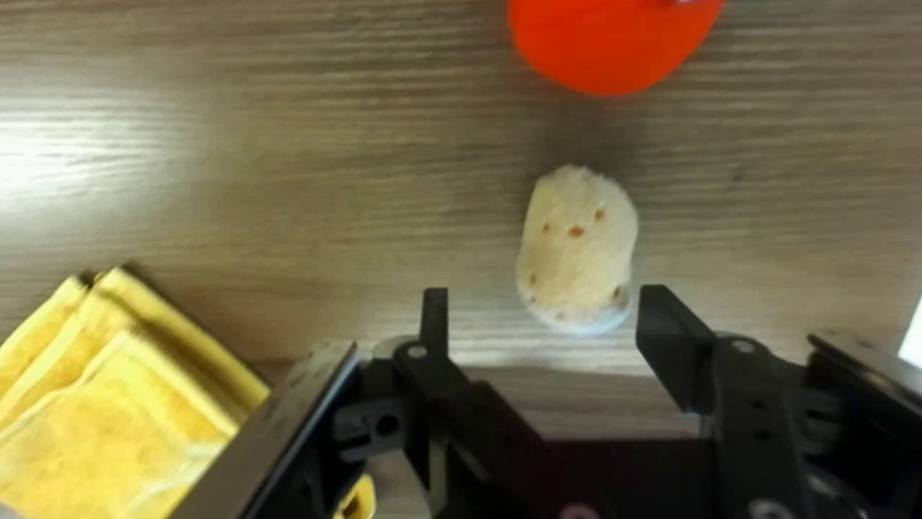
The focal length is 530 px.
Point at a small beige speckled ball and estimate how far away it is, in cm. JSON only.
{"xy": [575, 249], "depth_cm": 16.2}
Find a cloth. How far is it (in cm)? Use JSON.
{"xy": [108, 426], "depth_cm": 25.2}
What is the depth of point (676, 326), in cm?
13.3
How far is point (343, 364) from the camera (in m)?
0.12
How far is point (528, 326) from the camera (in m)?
0.22
